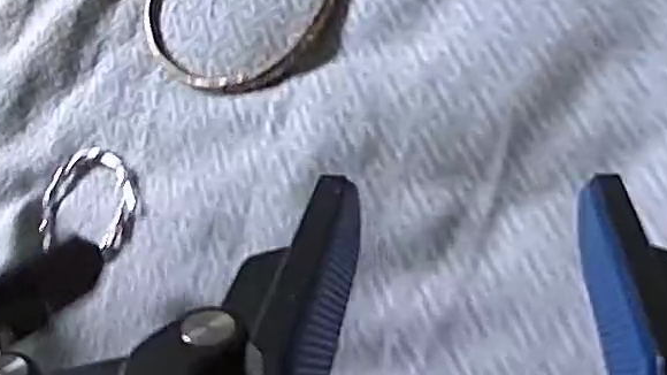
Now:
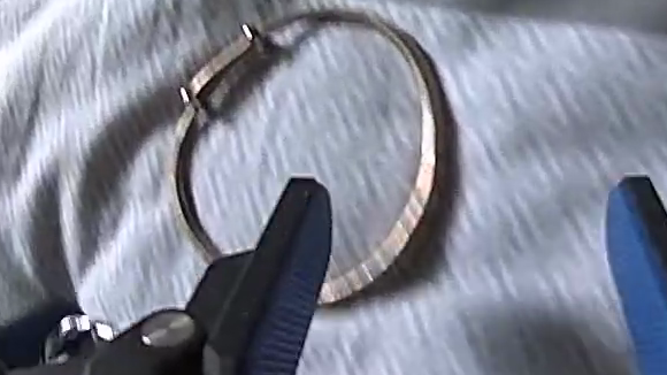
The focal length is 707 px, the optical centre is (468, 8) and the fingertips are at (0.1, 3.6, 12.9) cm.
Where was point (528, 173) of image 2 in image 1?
out of view
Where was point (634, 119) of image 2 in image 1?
out of view
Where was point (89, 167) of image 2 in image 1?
[79, 20]
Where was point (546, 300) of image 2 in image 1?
[410, 59]
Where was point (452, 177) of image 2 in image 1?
out of view
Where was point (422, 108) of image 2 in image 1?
out of view
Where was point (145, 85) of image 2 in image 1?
out of view
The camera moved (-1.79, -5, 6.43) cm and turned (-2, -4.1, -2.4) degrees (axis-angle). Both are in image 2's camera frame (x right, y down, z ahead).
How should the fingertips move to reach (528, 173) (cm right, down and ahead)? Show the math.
In image 1: out of view, so can't triangulate
Depth by eye ≈ 13.8 cm
Right of the camera = (x − centre x) × depth ÷ focal length = (528 − 468) × 13.8 ÷ 707 = 1.2 cm
Down from the camera = (y − centre y) × depth ÷ focal length = (173 − 8) × 13.8 ÷ 707 = 3.2 cm
Offset = (right, down, depth) − fingertips = (1.2, 3.2, 13.8) − (0.1, 3.6, 12.9) = (1.1, -0.4, 0.9) cm
Between the fingers? maybe
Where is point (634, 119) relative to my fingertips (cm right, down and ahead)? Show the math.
In image 1: out of view, so can't triangulate
Depth by eye ≈ 13.7 cm
Right of the camera = (x − centre x) × depth ÷ focal length = (634 − 468) × 13.7 ÷ 707 = 3.2 cm
Down from the camera = (y − centre y) × depth ÷ focal length = (119 − 8) × 13.7 ÷ 707 = 2.2 cm
Offset = (right, down, depth) − fingertips = (3.2, 2.2, 13.7) − (0.1, 3.6, 12.9) = (3.1, -1.4, 0.8) cm
Between the fingers? maybe
